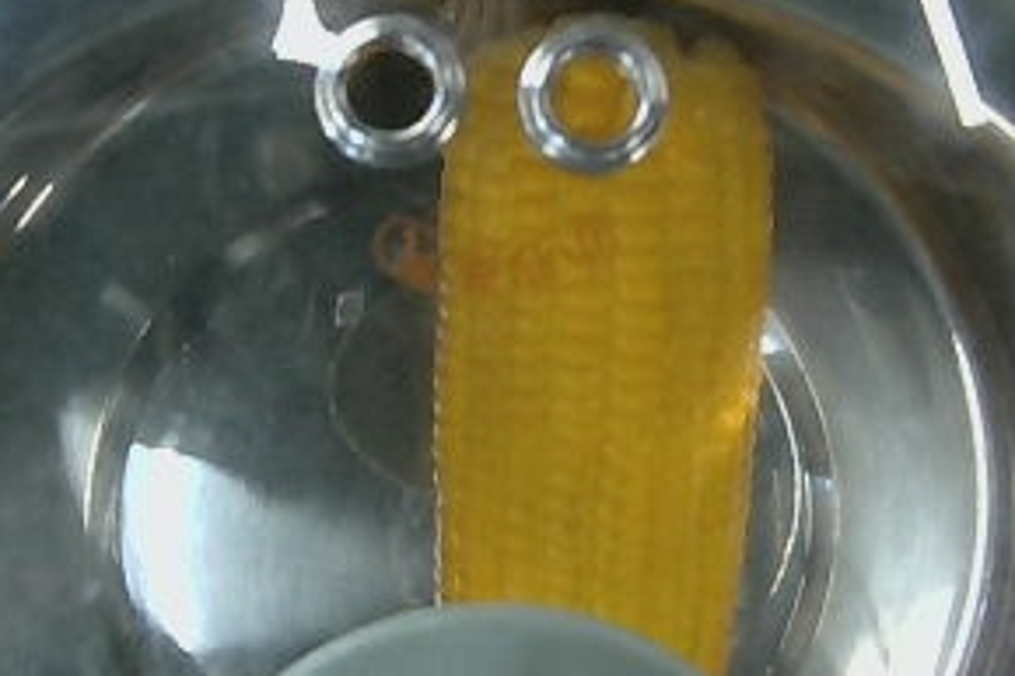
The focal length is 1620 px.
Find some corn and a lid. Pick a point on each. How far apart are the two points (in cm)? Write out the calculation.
Corn: pixel (603, 306), depth: about 23.4 cm
Lid: pixel (19, 394), depth: about 25.7 cm
Difference in the image plane: about 9.2 cm
Depth difference = 25.7 - 23.4 = 2.3 cm
Total distance = sqrt(difference in the image plane^2 + depth difference^2) = sqrt(9.2^2 + 2.3^2) = 9.5 cm
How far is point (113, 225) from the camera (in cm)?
24.9
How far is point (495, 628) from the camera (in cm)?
16.7
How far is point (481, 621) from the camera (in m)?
0.17
